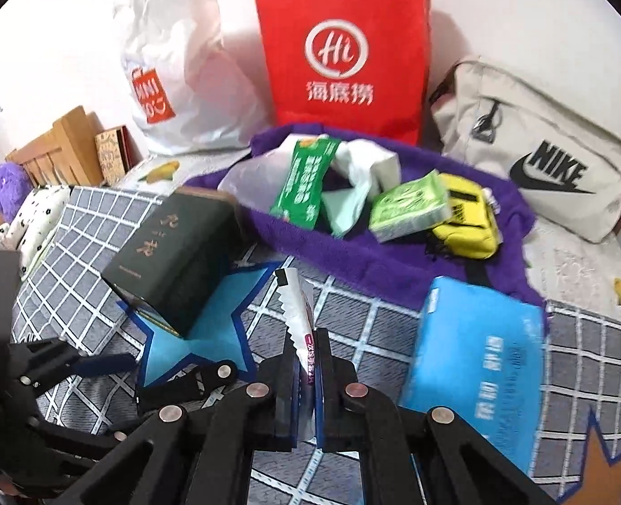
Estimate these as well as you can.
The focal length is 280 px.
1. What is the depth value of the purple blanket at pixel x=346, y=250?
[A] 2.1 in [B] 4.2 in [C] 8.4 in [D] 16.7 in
C
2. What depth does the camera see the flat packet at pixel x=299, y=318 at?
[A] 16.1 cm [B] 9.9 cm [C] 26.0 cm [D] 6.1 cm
B
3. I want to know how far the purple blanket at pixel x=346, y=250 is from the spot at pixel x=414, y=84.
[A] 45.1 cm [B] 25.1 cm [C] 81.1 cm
B
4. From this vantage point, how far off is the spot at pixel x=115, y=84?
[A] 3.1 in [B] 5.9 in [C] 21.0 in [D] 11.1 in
C
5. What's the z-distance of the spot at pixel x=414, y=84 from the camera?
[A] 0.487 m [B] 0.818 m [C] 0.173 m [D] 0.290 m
D
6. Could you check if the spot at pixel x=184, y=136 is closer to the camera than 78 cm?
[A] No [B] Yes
B
